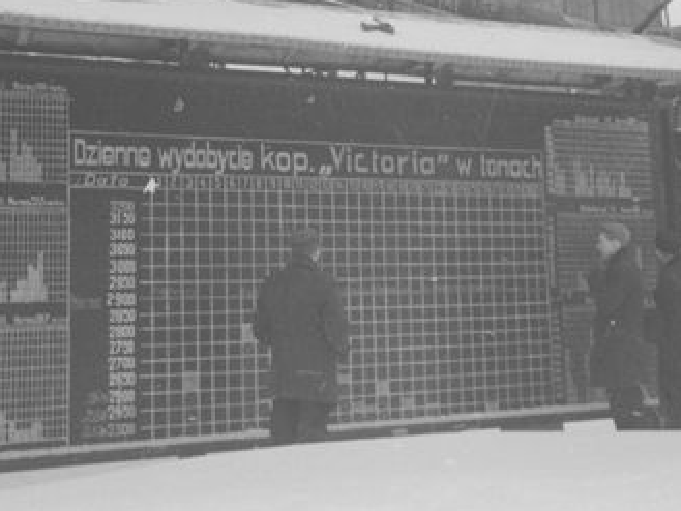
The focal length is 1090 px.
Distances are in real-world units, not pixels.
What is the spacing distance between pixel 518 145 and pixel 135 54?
10.0 ft

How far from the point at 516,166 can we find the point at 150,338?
126 inches

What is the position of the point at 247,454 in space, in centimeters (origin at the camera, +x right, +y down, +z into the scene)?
(-60, 130, 737)

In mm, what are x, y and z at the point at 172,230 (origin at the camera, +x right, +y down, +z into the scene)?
(-1145, -175, 7673)

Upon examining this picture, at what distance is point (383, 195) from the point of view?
8.29 metres

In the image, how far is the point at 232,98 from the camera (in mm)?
7917

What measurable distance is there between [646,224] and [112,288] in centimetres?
450

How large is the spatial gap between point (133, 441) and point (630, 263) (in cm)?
390

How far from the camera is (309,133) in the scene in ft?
26.7

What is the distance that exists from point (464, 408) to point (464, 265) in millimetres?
1095

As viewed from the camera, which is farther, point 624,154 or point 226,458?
point 624,154

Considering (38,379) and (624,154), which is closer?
(38,379)

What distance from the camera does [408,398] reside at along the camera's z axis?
325 inches

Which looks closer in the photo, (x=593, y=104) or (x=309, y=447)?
(x=309, y=447)

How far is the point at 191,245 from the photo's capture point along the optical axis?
7734 mm

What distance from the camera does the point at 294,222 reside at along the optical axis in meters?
8.02

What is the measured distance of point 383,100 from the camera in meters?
8.32

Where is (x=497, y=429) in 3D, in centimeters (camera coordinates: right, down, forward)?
(126, 139, 873)

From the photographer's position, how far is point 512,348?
8.56 m

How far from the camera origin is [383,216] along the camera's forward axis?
828 cm

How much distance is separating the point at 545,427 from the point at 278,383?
2391 mm
